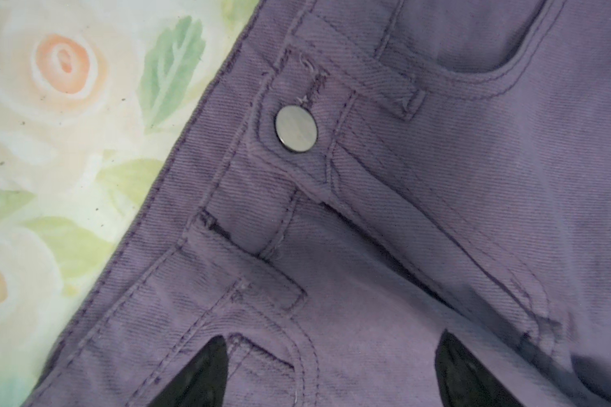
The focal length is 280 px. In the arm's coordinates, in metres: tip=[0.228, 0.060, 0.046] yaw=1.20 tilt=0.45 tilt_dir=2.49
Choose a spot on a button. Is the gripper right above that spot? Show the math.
Button: pixel (296, 129)
Spot straight below the gripper: (325, 297)
Error right in the picture ≈ -0.012 m
Error up in the picture ≈ 0.069 m
Picture right, in the arm's axes = (cos(yaw), sin(yaw)) = (cos(1.20), sin(1.20)) = (0.362, 0.932)
Picture up, in the arm's axes = (-sin(yaw), cos(yaw)) = (-0.932, 0.362)
Move = error right × picture right + error up × picture up = -0.012 × (0.362, 0.932) + 0.069 × (-0.932, 0.362) = (-0.069, 0.014) m
New position = tip + move = (0.228, 0.060) + (-0.069, 0.014) = (0.159, 0.074) m
Length of the move = √((-0.069)² + 0.014²) = 0.070 m
Lined up (within 0.02 m)? 0.070 ≥ 0.02, so no
